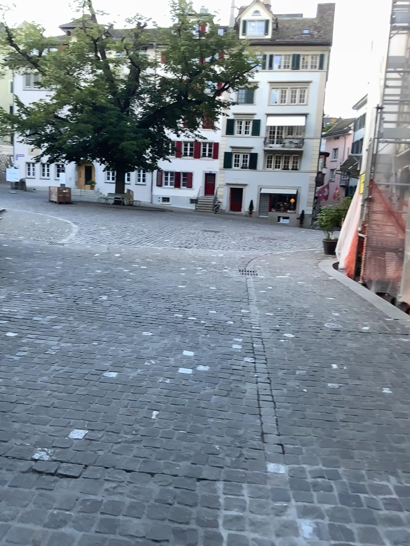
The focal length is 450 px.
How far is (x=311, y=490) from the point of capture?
215 centimetres

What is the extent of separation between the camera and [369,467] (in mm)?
2348

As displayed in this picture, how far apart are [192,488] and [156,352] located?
1.83m

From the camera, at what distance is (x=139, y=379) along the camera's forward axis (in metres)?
3.27

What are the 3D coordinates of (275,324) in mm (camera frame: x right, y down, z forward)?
(778, 625, 4945)

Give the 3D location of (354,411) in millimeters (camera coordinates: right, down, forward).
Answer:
(985, 949, 2971)

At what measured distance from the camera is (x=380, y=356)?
13.3 ft

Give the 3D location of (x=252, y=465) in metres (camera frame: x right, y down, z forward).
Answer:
(0.25, 1.02, 2.33)

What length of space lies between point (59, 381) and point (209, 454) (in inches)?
49.9

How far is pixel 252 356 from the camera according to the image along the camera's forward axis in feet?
13.0

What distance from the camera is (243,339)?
4391 mm

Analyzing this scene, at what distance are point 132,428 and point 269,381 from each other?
48.8 inches

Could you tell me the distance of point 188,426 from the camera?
2.66 m

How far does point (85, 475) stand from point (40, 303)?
3179mm

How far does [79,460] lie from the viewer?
2.22m

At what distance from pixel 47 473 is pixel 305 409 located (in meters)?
1.65

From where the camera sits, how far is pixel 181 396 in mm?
3055
